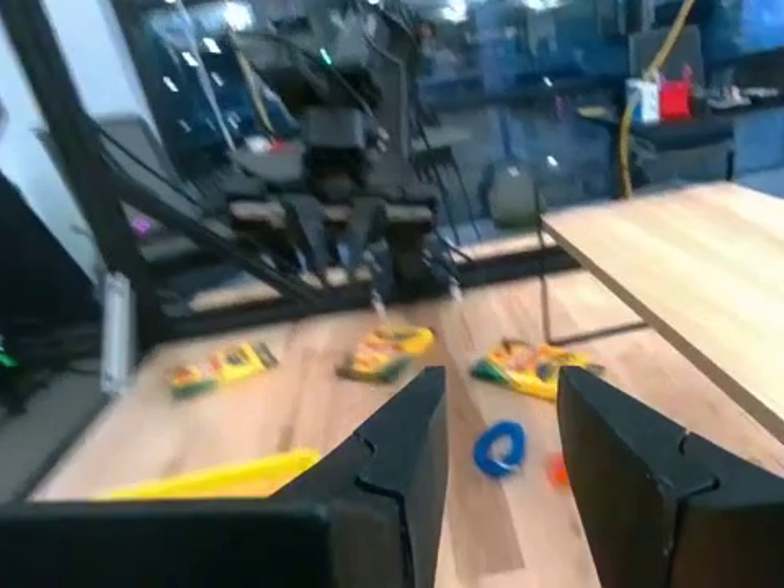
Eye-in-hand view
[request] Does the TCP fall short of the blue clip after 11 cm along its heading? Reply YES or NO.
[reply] YES.
